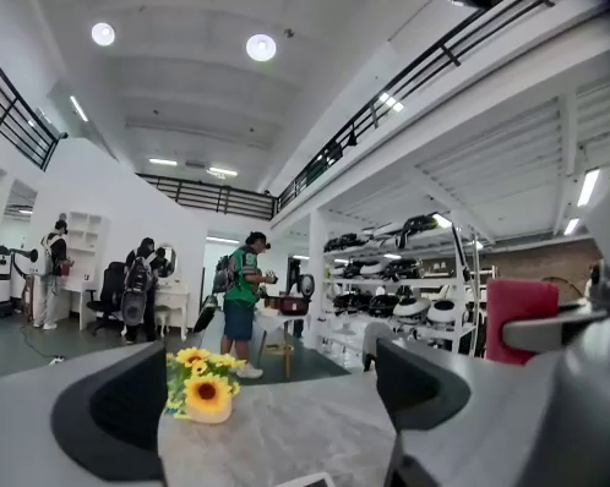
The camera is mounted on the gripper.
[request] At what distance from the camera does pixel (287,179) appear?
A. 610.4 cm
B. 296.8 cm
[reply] A. 610.4 cm
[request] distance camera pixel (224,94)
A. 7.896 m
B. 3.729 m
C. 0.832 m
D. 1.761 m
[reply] B. 3.729 m
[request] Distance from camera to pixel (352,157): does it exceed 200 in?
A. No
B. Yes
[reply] A. No
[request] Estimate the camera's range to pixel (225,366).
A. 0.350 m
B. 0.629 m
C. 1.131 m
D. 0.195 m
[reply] A. 0.350 m
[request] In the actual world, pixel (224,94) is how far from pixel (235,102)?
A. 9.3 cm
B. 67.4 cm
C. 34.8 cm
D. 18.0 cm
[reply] C. 34.8 cm
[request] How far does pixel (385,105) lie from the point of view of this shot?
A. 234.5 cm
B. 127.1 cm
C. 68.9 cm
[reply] A. 234.5 cm
